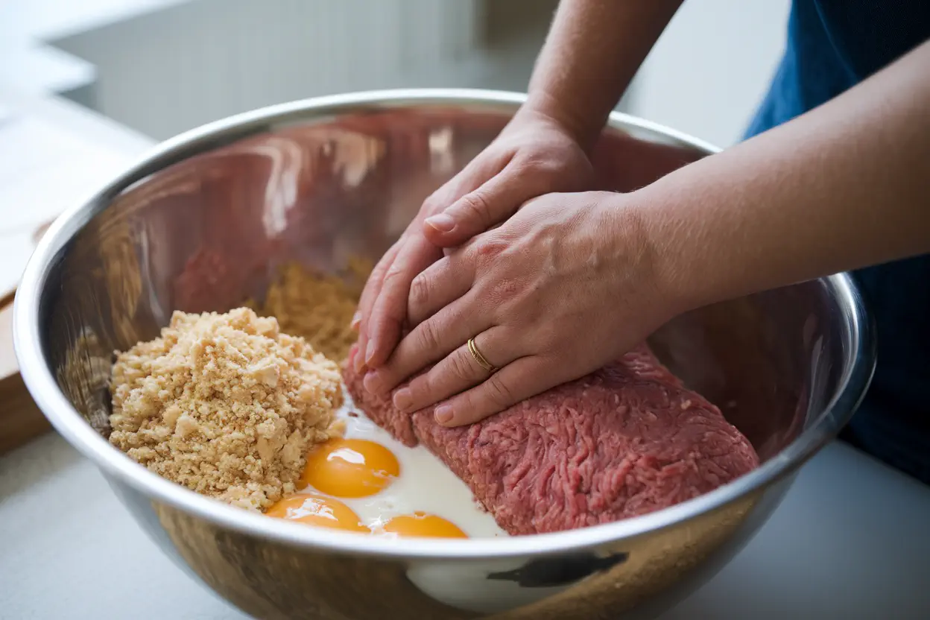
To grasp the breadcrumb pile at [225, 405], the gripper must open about 10cm.
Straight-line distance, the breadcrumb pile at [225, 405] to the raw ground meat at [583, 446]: 16cm.
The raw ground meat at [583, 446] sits 58cm from the camera.
